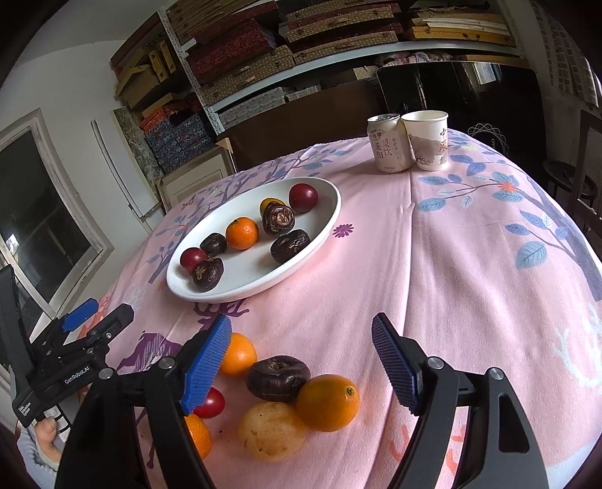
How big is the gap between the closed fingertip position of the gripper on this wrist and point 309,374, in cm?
4.5

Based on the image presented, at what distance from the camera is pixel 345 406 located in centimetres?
10.4

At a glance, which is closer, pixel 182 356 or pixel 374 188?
pixel 182 356

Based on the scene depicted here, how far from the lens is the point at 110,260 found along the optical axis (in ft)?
3.42

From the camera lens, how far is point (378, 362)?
14.1cm

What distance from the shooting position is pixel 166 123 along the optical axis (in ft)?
3.89

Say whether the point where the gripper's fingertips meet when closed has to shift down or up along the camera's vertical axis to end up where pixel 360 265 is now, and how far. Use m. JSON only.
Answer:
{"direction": "up", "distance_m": 0.028}

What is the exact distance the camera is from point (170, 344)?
229 millimetres

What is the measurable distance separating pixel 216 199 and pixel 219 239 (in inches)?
11.32

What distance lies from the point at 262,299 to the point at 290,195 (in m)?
0.15

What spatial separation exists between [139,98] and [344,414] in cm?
185.7

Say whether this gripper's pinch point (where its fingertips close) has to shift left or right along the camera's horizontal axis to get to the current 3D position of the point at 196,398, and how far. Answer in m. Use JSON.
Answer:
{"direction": "left", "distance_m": 0.040}

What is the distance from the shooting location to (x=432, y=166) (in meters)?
0.29

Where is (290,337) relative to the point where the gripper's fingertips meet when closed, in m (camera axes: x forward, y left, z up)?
(0.058, 0.012, -0.032)

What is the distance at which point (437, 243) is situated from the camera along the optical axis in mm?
195

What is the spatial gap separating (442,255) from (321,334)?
12.8cm

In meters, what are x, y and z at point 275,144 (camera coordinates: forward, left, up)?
(1.131, 0.145, 0.600)

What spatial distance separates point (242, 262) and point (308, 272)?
0.09 meters

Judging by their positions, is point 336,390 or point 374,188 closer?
point 336,390

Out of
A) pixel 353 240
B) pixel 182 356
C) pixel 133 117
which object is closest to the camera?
pixel 182 356

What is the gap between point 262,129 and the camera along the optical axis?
1096 mm

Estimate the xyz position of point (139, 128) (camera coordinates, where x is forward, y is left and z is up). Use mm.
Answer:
(1189, 1198, 937)

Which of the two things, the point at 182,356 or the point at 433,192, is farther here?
the point at 433,192

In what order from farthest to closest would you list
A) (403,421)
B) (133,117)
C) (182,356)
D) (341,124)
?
(133,117) > (341,124) > (403,421) > (182,356)

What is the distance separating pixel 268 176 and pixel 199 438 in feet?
1.69

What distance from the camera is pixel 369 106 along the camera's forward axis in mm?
909

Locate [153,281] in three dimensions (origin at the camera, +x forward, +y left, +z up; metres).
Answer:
(0.364, 0.277, -0.047)
